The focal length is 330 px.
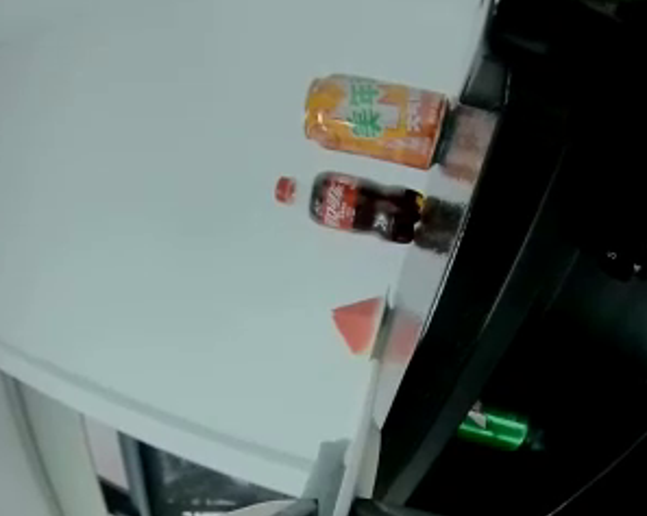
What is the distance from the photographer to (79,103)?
0.528 metres

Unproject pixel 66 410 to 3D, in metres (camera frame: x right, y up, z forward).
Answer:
(-1.054, -0.554, 1.035)

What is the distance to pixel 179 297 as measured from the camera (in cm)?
53.3

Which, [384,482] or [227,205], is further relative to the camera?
[227,205]

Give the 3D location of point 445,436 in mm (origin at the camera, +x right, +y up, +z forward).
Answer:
(58, -81, 132)

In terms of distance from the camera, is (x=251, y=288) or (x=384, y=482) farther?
(x=251, y=288)

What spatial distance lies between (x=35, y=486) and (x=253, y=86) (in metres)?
2.128

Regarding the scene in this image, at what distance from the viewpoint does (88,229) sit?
56.5 centimetres

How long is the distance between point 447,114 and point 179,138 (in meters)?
0.382

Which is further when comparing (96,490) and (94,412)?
(96,490)

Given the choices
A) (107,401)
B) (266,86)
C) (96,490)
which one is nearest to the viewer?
(266,86)

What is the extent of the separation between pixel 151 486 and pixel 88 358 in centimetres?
88.6

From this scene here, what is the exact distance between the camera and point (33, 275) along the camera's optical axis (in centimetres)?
64.7

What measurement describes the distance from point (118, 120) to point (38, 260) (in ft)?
1.313

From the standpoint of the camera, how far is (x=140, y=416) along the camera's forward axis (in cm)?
67.0

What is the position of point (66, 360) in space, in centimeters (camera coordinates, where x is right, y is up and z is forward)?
(-66.2, -22.6, 69.2)

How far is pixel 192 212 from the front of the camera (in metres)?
0.488

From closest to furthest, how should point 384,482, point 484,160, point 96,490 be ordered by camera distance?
point 484,160 < point 384,482 < point 96,490

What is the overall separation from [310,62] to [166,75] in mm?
221

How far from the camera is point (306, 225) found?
1.433 feet

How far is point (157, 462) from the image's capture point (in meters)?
1.076

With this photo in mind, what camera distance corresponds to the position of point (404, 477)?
0.484 feet

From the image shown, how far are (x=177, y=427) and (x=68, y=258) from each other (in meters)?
0.443
